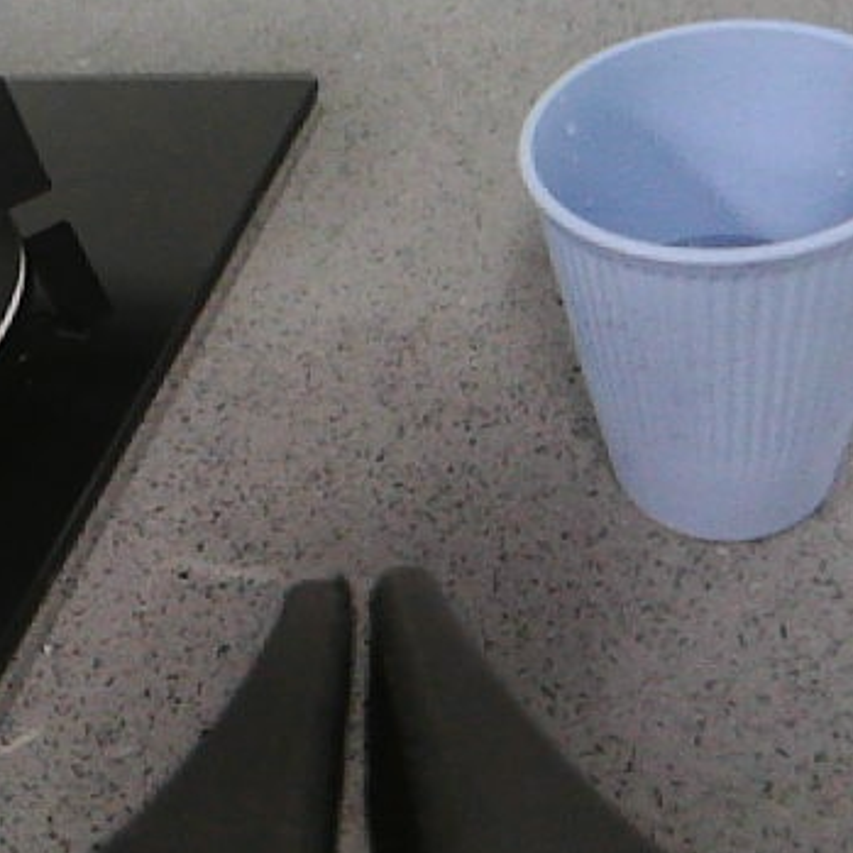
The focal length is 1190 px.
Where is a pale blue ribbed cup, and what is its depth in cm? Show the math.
Position in the image: (724, 174)
Edges: (623, 488), (770, 21)
Apparent span = sqrt((770 - 623)^2 + (488 - 21)^2) = 490 px
Physical span ≈ 11.6 cm
Depth = focal length * physical span / apparent span = 1190 * 11.6 / 490 = 28.2 cm
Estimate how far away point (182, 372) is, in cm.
38.5
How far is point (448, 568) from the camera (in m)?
0.31
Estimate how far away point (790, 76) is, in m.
0.27
